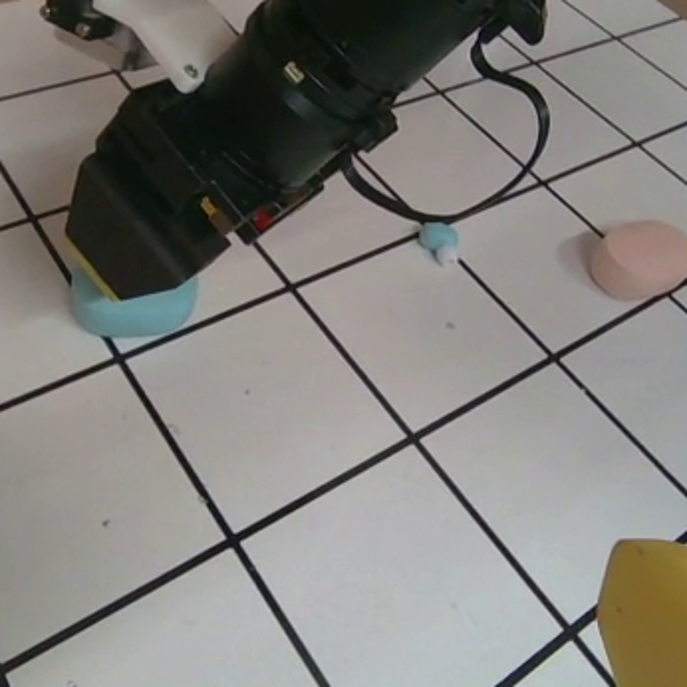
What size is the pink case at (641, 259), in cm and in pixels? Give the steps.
True size ≈ 4.4 cm
Edge pixels: (616, 228), (668, 291)
Apparent size = √((668 − 616)² + (291 − 228)²) = 82 px
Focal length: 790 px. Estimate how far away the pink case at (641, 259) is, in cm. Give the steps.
Depth = focal length × true size / apparent size = 790 × 4.4 / 82 = 42.4 cm
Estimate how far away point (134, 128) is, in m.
0.278
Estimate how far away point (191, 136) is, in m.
0.282
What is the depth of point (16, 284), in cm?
38.7
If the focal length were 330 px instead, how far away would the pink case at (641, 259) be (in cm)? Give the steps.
Depth = focal length × true size / apparent size = 330 × 4.4 / 82 = 17.7 cm
